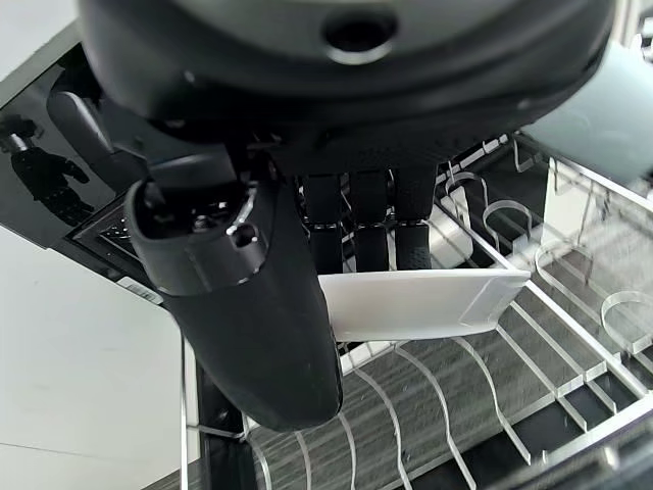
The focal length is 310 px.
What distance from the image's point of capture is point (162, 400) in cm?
48.9

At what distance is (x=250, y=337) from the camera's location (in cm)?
6.8

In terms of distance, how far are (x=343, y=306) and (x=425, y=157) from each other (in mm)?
58

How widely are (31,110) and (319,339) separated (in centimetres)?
26.5

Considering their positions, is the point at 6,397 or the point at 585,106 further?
the point at 6,397

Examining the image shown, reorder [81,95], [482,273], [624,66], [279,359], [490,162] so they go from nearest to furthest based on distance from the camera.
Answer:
[279,359] → [482,273] → [624,66] → [81,95] → [490,162]

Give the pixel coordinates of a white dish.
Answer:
(418, 304)

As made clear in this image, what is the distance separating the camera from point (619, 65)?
0.164 meters

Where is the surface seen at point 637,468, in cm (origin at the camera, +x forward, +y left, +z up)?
(15.6, -16.5, -11.3)

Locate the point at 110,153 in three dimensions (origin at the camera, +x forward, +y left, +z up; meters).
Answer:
(0.238, 0.167, 0.079)

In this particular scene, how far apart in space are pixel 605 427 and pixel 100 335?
46.8 centimetres

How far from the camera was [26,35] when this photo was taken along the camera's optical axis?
0.178 metres

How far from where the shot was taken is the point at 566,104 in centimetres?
18.1

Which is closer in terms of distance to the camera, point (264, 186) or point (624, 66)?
point (264, 186)

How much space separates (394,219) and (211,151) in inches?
4.18

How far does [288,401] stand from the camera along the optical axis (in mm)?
84

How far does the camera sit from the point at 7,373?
0.348 m

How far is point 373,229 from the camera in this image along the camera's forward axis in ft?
0.470
